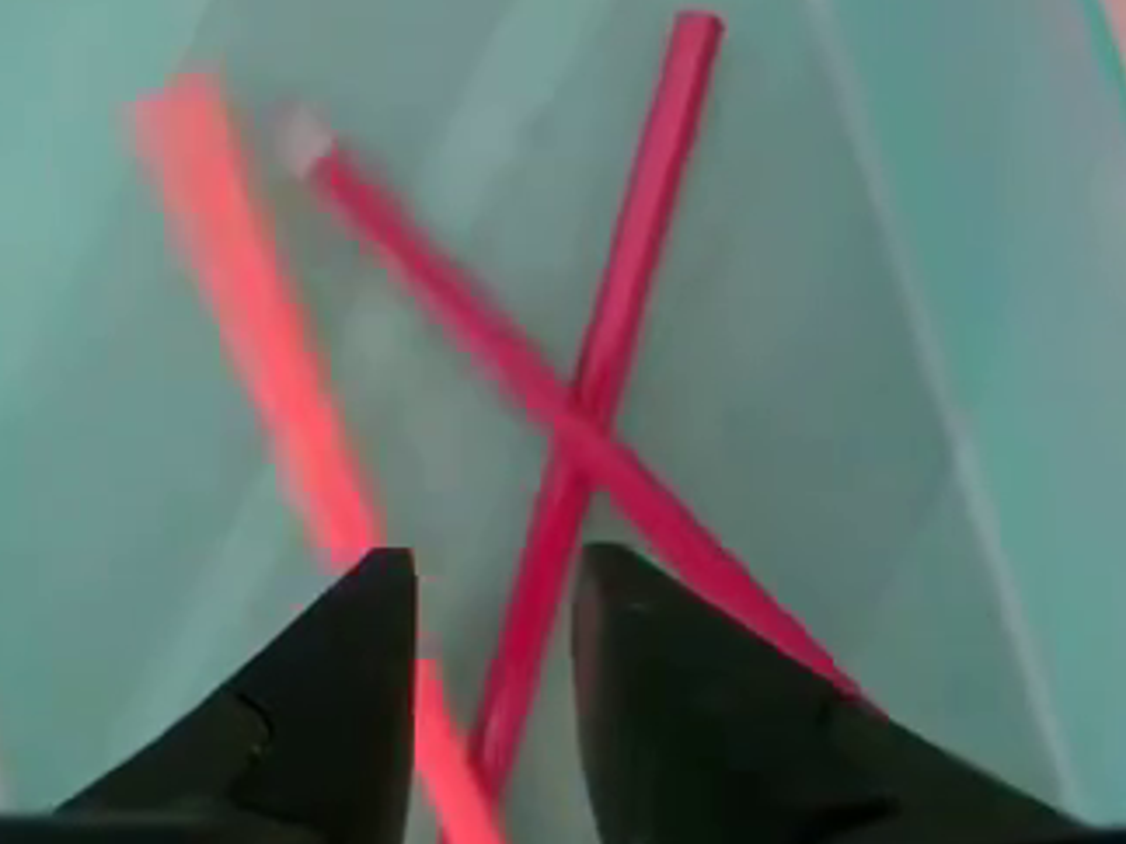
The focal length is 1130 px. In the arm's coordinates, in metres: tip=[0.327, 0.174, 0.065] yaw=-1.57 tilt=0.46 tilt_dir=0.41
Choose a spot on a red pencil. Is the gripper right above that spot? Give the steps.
Red pencil: pixel (685, 68)
Where the gripper would land: (552, 559)
Error right in the picture ≈ 0.022 m
Error up in the picture ≈ 0.077 m
Picture right, in the arm's axes = (cos(yaw), sin(yaw)) = (cos(-1.57), sin(-1.57)) = (0.001, -1.000)
Picture up, in the arm's axes = (-sin(yaw), cos(yaw)) = (1.000, 0.001)
Move = error right × picture right + error up × picture up = 0.022 × (0.001, -1.000) + 0.077 × (1.000, 0.001) = (0.077, -0.022) m
Goal = tip + move = (0.327, 0.174) + (0.077, -0.022) = (0.404, 0.152) m
Distance to move = √(0.077² + (-0.022)²) = 0.080 m
Lined up (within 0.02 m)? 0.080 ≥ 0.02, so no
